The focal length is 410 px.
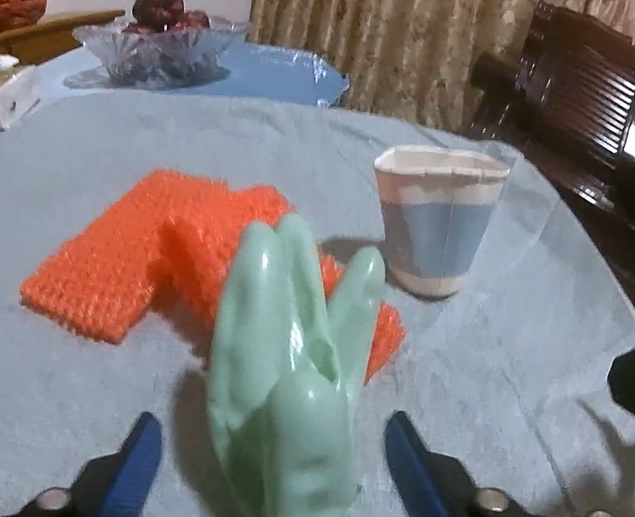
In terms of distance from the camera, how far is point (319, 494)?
86 millimetres

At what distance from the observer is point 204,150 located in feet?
1.11

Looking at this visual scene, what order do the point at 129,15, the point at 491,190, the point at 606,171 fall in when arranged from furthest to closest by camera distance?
the point at 129,15 → the point at 606,171 → the point at 491,190

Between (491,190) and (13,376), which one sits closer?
(13,376)

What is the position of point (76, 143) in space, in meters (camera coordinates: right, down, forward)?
(-0.221, -0.116, 0.329)

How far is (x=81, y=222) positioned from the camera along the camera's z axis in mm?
235

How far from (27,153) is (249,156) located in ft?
0.71

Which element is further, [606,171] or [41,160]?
[606,171]

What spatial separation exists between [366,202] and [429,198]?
0.357 feet

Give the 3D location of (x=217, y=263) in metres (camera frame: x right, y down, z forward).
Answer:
(-0.039, 0.002, 0.159)

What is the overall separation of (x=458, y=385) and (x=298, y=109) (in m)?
0.33

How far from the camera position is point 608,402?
0.20 metres

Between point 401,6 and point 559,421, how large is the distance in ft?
7.13

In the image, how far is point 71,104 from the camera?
0.40 metres

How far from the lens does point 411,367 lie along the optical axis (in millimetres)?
190

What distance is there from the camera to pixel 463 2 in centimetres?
166.4

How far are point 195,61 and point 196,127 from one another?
212 millimetres

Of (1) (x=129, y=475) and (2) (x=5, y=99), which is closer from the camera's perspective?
(1) (x=129, y=475)

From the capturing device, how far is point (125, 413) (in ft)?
0.47

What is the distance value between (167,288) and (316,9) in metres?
2.32

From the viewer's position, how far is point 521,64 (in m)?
1.45

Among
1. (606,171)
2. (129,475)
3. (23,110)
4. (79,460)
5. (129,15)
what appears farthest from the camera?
(129,15)

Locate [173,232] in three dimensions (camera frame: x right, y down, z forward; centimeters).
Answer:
(-6.0, -1.2, 16.5)
